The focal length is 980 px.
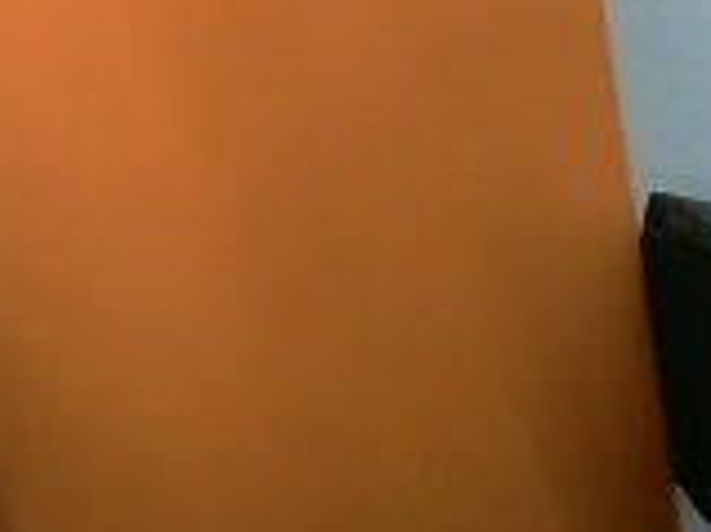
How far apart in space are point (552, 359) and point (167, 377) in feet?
0.103

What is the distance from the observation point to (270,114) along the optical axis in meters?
0.084

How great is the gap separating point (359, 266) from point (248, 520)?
0.022 metres

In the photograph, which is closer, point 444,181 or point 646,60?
point 444,181

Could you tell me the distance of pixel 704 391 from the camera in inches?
3.27

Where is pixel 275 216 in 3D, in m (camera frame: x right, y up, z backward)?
(-0.007, 0.004, -0.082)

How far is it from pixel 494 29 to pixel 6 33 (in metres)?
0.043

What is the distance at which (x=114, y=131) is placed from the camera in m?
0.080

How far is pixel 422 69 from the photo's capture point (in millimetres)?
88

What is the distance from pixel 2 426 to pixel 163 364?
0.045ft

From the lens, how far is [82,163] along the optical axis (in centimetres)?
7.9

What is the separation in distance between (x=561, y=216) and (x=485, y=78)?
14mm

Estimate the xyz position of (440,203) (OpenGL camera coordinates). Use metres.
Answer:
(0.007, 0.005, -0.086)

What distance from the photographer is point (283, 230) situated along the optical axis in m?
0.082

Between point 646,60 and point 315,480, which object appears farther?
point 646,60

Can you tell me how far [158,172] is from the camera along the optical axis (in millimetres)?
80

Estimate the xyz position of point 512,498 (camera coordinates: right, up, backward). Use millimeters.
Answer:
(12, -18, -83)

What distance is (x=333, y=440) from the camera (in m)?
0.080

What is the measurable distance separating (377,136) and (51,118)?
0.028 meters

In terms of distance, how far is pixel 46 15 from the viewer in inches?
3.17
